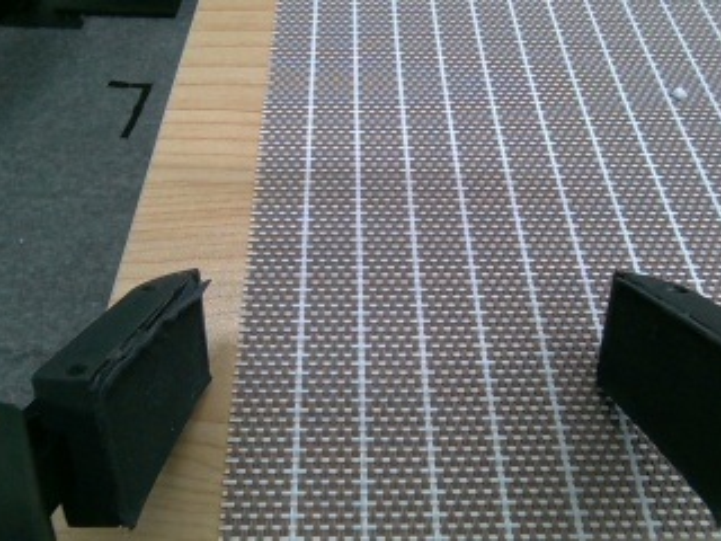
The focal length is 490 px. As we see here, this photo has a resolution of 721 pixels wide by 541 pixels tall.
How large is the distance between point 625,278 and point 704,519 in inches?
1.80

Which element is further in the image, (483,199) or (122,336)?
(483,199)

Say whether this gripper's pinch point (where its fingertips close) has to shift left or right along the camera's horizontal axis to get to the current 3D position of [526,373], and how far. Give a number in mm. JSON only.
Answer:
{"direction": "right", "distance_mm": 24}

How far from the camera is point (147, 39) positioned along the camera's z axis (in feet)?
3.489

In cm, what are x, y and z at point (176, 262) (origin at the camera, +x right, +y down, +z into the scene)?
(-4.2, -0.2, 11.2)

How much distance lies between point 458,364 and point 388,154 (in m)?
0.058

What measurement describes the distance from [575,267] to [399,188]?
4.6 centimetres

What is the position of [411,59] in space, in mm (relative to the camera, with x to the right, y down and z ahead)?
(15, -63, 146)

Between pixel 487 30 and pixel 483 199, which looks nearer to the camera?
pixel 483 199

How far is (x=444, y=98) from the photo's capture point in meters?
0.138

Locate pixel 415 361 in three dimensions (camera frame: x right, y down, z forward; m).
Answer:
(0.011, 0.019, 0.101)

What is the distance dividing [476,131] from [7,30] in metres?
1.309

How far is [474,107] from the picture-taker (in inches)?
5.37

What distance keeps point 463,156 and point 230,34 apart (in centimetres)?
8.4

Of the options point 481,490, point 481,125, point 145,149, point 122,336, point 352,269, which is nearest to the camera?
point 122,336

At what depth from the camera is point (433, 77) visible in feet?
0.467

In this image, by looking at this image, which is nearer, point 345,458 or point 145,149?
point 345,458

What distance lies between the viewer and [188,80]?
14.1 centimetres

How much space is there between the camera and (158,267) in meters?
0.112

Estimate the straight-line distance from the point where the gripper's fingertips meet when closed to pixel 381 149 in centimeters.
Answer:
4.2

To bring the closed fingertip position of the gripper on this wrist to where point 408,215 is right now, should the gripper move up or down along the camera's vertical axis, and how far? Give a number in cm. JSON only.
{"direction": "up", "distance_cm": 2.0}

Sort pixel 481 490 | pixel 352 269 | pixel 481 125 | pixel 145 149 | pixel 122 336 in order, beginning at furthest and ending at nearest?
pixel 145 149 > pixel 481 125 > pixel 352 269 > pixel 481 490 > pixel 122 336

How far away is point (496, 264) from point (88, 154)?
968 mm

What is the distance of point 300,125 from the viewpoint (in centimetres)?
13.3

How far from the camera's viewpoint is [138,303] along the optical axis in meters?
0.076

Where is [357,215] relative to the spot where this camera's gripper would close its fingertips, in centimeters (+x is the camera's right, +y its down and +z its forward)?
(-1.1, -2.0, 0.6)

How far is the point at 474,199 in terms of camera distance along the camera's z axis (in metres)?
0.121
